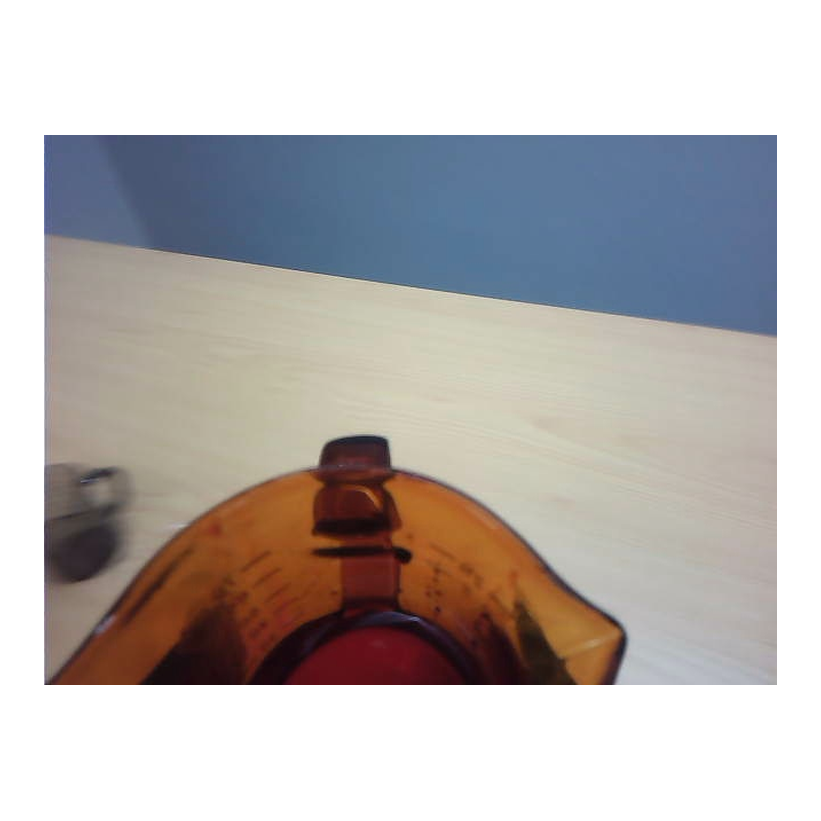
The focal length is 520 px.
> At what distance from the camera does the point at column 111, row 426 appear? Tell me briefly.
Its depth is about 47.5 cm.
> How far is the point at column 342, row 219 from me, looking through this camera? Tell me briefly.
Its depth is about 60.6 cm.
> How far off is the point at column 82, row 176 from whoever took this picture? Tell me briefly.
The depth is 73.9 cm.
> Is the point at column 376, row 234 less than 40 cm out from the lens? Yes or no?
No.
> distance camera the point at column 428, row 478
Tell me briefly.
Close to 39.9 cm.
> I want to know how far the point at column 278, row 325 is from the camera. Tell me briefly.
Roughly 59.2 cm.
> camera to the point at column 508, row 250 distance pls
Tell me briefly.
Looks like 54.7 cm.
